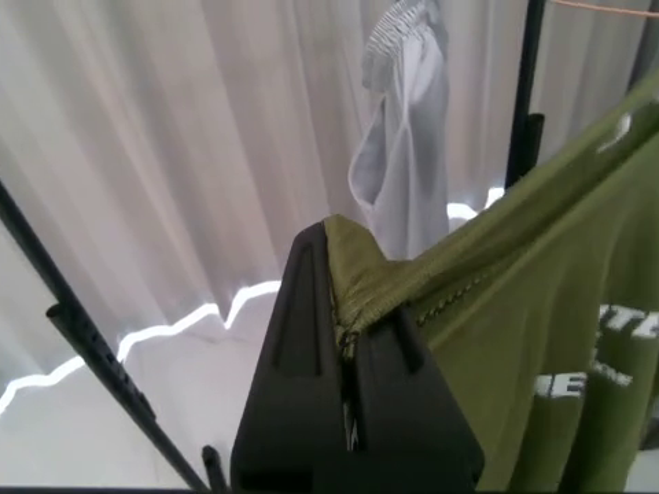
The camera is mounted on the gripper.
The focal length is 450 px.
How far away from the viewer does the spot at (x=128, y=95) sit? Round it.
40 inches
Which is nearer in depth, the spot at (x=475, y=172) or the spot at (x=207, y=397)?
the spot at (x=207, y=397)
Camera distance of the spot at (x=87, y=28)? Round it.
36 inches
